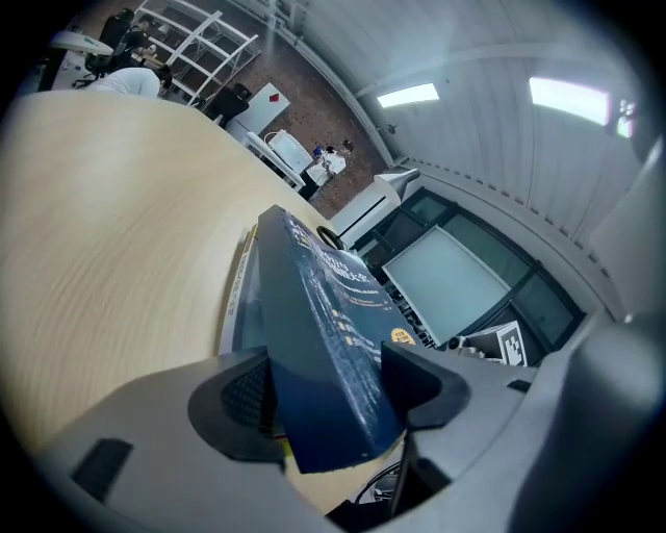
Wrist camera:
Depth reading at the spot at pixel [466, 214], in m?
2.17
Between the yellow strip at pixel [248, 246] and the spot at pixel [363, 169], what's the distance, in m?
4.12
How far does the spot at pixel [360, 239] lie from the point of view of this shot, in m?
3.40
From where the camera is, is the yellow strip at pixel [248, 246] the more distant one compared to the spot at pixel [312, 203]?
No
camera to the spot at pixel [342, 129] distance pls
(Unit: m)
2.74
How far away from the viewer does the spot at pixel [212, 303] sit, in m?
0.11
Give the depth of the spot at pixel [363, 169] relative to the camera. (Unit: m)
3.43
